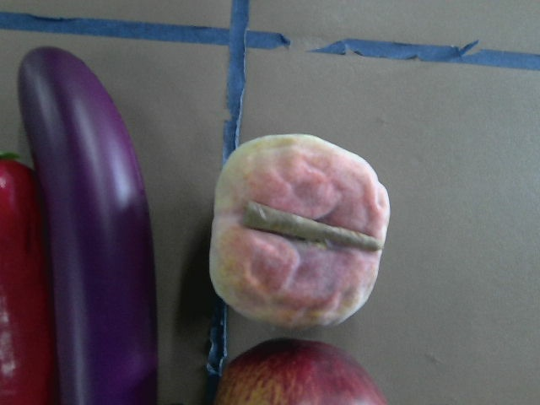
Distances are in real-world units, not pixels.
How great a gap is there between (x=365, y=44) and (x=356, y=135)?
53mm

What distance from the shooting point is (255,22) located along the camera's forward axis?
0.705ft

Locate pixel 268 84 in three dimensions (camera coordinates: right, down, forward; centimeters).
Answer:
(-0.1, -6.3, 21.1)

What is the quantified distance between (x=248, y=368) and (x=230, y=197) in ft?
0.209

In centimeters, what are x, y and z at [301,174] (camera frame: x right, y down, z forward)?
(1.1, -0.9, 13.5)

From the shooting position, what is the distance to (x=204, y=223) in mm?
198

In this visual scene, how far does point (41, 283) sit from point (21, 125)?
0.280 ft

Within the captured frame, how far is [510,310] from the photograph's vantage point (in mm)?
205

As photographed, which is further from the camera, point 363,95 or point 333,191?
point 363,95

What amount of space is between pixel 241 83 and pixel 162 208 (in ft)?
0.257

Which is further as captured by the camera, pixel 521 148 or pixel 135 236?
pixel 521 148

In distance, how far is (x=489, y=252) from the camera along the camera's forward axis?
208mm

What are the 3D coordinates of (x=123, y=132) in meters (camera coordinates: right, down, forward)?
(-0.067, -0.031, 0.176)

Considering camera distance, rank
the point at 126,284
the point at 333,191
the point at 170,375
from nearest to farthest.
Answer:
the point at 333,191 < the point at 126,284 < the point at 170,375

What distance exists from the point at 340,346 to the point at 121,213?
123 millimetres

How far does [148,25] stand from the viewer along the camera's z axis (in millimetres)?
210

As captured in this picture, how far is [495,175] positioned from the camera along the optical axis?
0.215 m

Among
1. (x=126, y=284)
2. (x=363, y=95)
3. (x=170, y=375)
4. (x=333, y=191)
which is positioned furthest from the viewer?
(x=363, y=95)

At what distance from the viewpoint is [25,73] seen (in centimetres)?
16.9

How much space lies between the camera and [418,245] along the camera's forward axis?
8.09 inches

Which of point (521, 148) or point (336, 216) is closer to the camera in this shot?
point (336, 216)

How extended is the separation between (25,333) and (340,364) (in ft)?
0.415

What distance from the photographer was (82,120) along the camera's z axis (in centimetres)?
16.4
